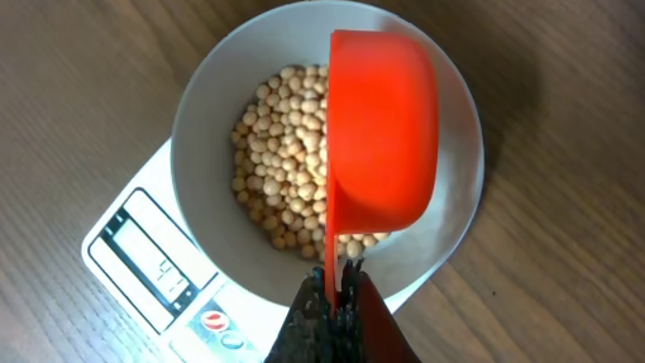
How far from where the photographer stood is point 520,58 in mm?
226

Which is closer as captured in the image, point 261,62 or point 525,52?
point 261,62

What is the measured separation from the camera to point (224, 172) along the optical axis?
7.49 inches

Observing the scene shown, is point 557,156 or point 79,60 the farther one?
point 79,60

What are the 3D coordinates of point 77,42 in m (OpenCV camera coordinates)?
(-0.160, -0.091, 0.262)

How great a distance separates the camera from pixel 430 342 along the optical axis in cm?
23.2

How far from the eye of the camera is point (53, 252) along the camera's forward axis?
26.3 cm

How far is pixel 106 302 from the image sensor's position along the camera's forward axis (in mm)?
258

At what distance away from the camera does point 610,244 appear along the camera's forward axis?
8.66 inches

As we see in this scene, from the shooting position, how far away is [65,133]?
0.862 ft

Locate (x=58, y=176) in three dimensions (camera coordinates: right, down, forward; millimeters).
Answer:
(-169, -3, 263)

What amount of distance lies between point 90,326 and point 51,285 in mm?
37

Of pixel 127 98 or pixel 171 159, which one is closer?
pixel 171 159

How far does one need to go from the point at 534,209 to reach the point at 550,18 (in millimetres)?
108

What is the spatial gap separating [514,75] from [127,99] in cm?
23.4

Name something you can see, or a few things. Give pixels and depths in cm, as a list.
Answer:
- white scale [147, 271]: 23.6 cm
- bowl [205, 125]: 17.7 cm
- red scoop [382, 132]: 9.8 cm

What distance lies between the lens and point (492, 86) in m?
0.228

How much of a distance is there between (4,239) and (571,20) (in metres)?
0.371
